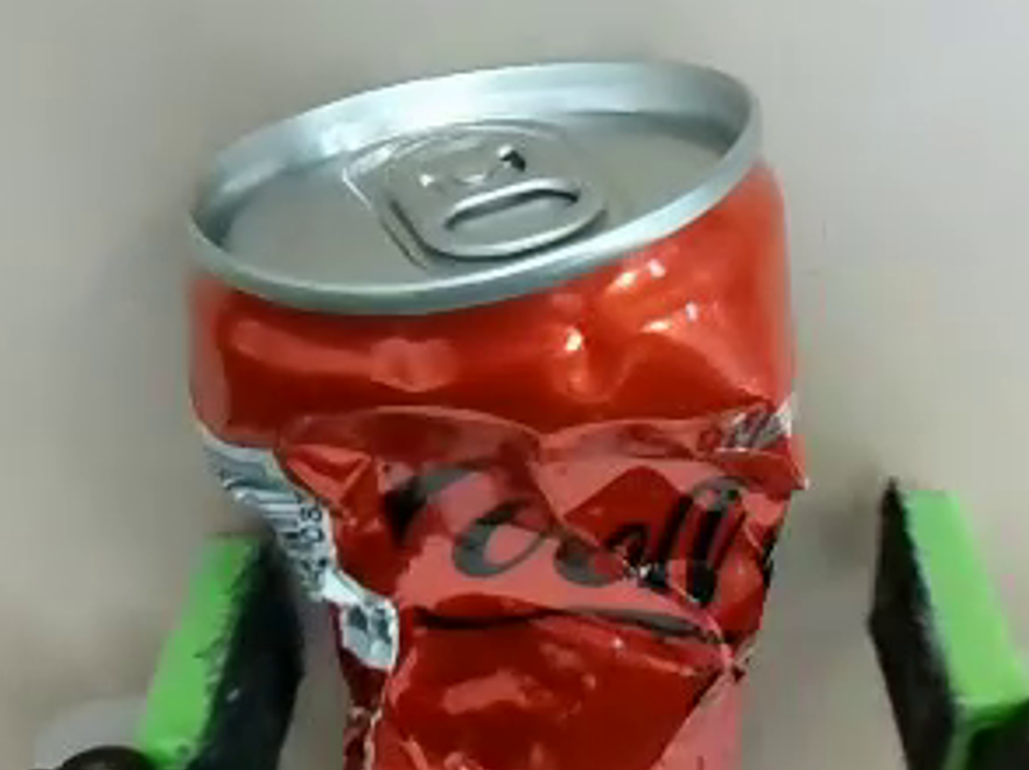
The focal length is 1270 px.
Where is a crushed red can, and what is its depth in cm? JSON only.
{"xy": [498, 425], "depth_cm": 9.2}
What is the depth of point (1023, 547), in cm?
14.7
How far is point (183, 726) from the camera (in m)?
0.106
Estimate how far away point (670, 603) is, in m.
0.098
